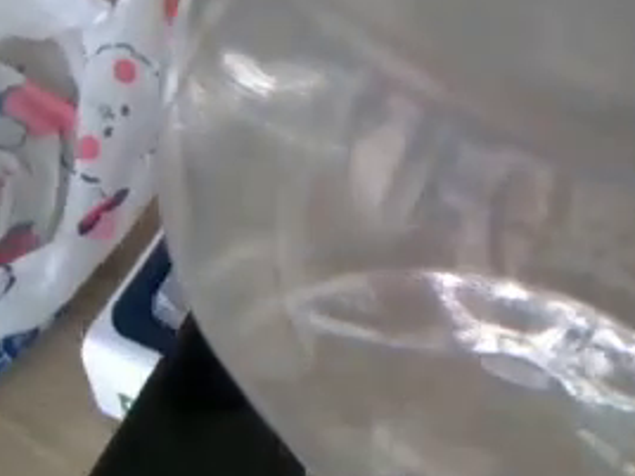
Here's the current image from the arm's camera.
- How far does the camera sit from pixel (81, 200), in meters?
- 0.368 meters
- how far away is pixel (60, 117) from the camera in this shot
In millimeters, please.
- 454 millimeters
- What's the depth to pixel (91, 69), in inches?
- 15.3 inches
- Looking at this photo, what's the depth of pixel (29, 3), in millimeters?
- 462 millimeters
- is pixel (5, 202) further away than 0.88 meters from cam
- no
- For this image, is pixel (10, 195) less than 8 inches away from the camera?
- no
